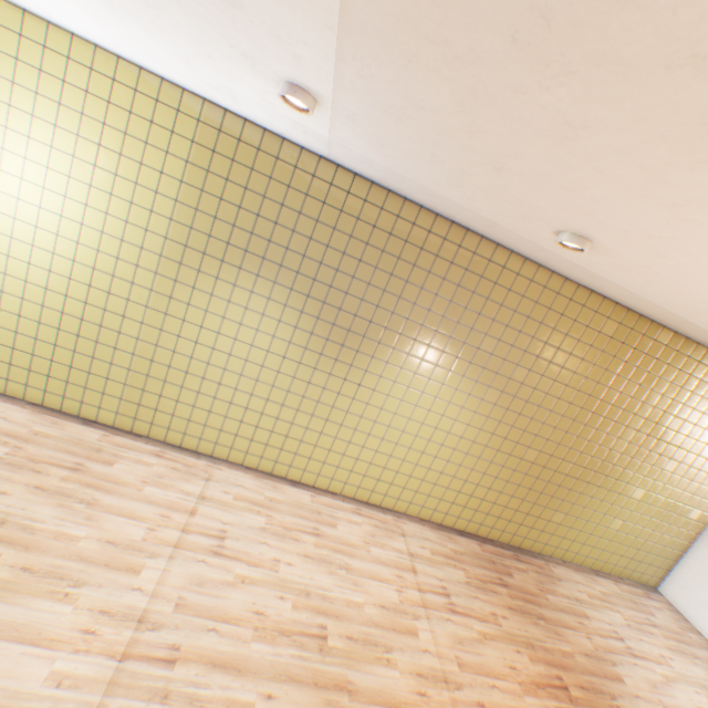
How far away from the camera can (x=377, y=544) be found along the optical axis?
16.4ft

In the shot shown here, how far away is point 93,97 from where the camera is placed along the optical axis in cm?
390

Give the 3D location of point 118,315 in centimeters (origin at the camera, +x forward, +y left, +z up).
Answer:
(459, 305, 49)

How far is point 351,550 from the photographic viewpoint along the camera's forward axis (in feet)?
15.4

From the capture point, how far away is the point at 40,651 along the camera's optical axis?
259 cm

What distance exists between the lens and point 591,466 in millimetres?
6016

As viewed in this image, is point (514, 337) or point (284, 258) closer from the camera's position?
point (284, 258)

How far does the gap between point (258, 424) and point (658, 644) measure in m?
7.06

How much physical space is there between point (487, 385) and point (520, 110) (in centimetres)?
420

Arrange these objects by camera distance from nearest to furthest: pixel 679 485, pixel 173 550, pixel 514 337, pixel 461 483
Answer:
pixel 173 550 → pixel 514 337 → pixel 461 483 → pixel 679 485

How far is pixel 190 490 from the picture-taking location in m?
4.53

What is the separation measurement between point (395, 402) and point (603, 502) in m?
4.36

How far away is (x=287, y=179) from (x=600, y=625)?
7.76 meters

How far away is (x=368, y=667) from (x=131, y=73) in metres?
6.63

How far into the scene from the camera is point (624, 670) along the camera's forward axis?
15.4ft

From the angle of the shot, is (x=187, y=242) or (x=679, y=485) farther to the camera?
(x=679, y=485)

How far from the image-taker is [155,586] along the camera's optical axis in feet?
10.8

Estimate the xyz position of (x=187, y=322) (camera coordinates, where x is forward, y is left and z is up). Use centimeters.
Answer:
(470, 221, 42)

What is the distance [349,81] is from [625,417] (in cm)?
636

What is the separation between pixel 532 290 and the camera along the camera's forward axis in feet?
16.4

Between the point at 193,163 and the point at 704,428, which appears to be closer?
the point at 193,163

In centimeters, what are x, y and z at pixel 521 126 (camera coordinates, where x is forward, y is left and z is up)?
(185, -88, 119)

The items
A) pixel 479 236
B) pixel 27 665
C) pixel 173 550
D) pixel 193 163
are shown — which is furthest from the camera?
pixel 479 236
